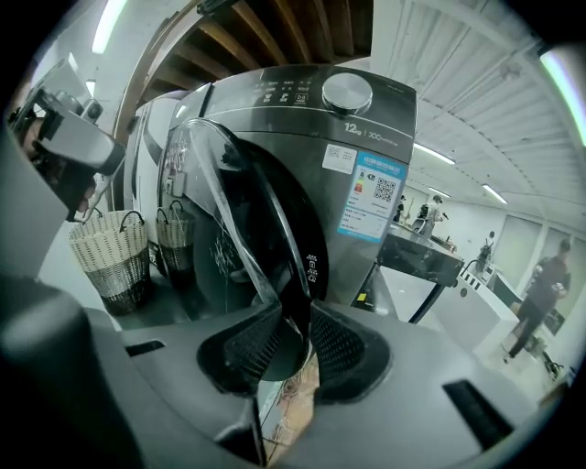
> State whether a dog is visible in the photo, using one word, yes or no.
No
> What's the z-distance of the grey front-loading washing machine at column 352, row 136 from the camera?
0.151 meters
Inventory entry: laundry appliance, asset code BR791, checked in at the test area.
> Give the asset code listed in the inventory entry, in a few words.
Asset code BR791
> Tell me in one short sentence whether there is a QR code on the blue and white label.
Yes, the blue and white label has a QR code on it.
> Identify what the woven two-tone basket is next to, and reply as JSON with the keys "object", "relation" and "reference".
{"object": "woven basket", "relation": "next to", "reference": "washing machine"}
> does pixel column 353, row 146 sit further than 0.3 meters away from the lens
(yes/no)
no
> Pixel column 287, row 144 is less than 0.3 meters from camera, true? (yes/no)
yes
